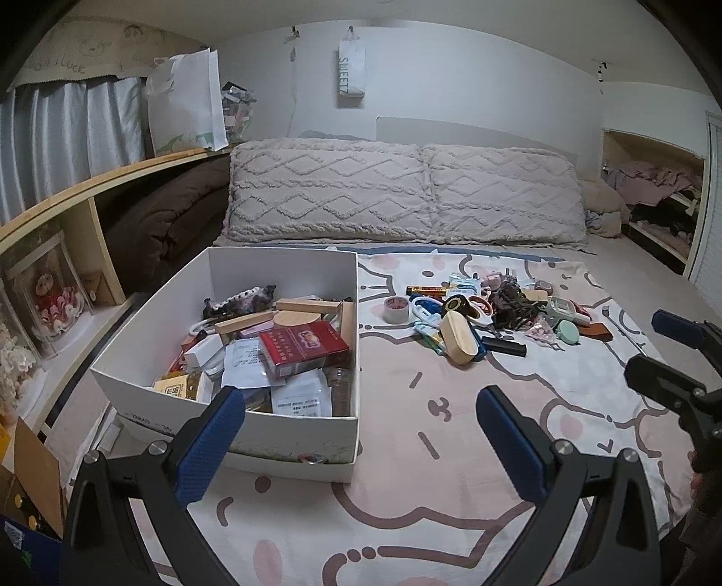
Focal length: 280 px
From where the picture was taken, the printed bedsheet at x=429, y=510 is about 200 millimetres away.
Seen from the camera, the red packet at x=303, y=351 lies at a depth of 280 millimetres.
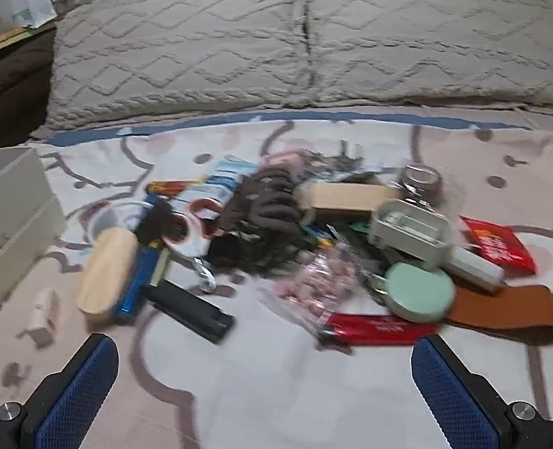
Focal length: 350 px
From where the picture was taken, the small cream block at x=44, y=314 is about 240 millimetres away.
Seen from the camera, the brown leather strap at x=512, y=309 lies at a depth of 196 millimetres.
